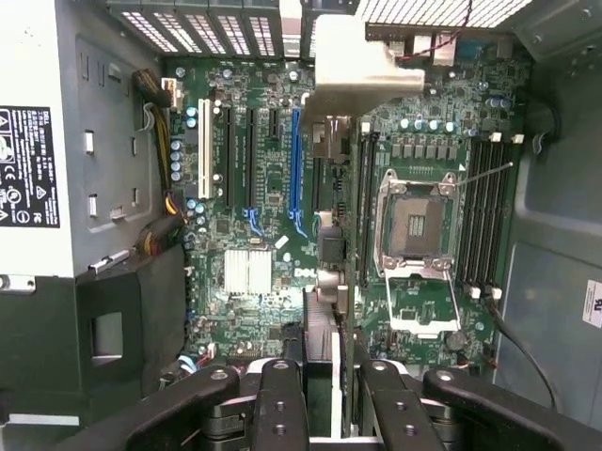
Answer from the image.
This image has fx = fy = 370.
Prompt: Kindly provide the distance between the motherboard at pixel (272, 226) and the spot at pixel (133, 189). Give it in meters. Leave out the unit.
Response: 0.125

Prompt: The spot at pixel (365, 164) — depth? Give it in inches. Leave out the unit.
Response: 13.4

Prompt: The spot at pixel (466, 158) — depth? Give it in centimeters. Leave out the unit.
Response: 34.1

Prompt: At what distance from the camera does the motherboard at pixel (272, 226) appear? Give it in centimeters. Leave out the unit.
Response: 34.9

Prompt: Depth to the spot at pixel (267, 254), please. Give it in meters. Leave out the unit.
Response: 0.348

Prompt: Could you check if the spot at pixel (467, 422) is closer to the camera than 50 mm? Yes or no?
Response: no

